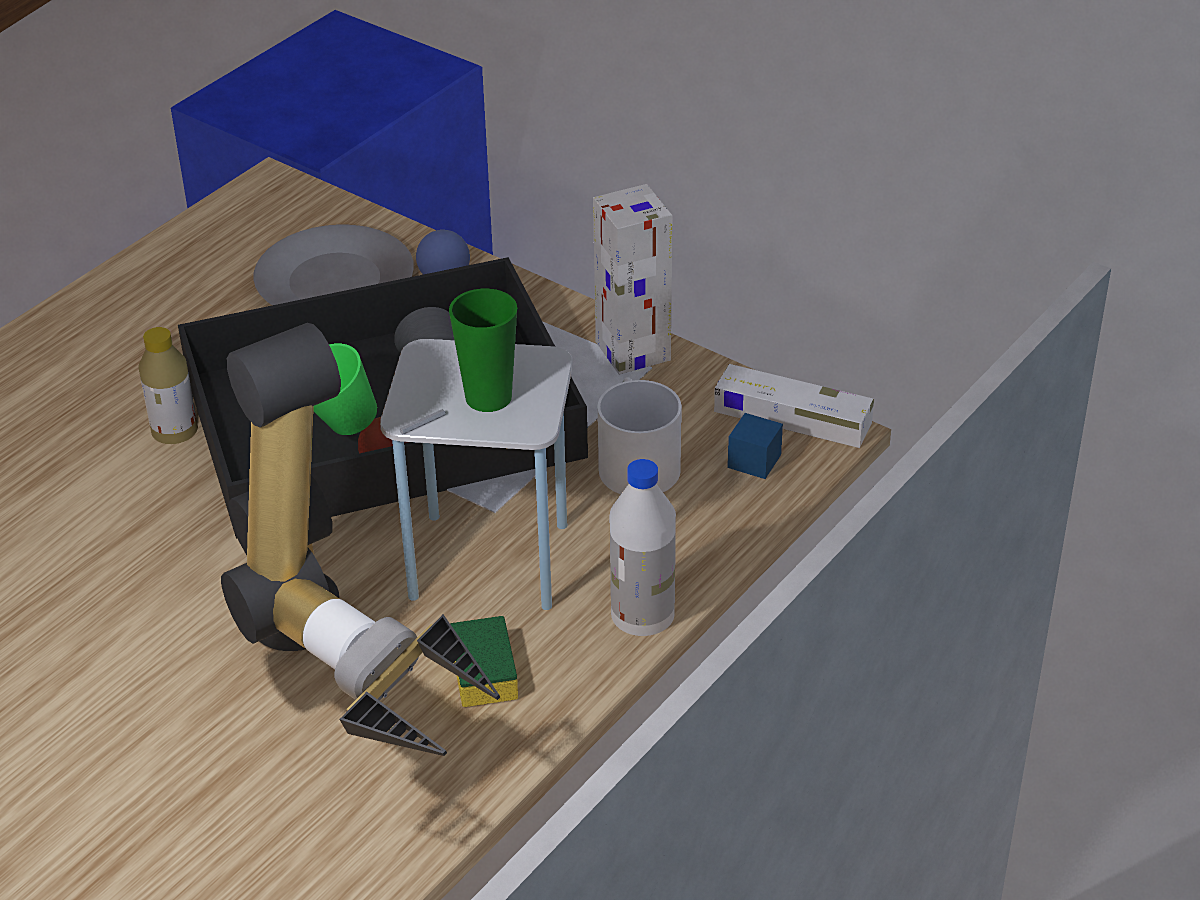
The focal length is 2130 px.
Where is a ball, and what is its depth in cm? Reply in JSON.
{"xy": [442, 252], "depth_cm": 259.7}
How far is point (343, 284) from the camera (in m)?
2.64
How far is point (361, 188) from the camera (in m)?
3.61
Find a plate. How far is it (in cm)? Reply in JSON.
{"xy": [330, 262], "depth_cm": 267.4}
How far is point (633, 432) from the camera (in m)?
2.28
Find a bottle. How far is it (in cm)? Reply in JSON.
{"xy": [642, 554], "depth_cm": 210.0}
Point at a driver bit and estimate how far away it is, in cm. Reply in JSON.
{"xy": [422, 421], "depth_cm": 206.5}
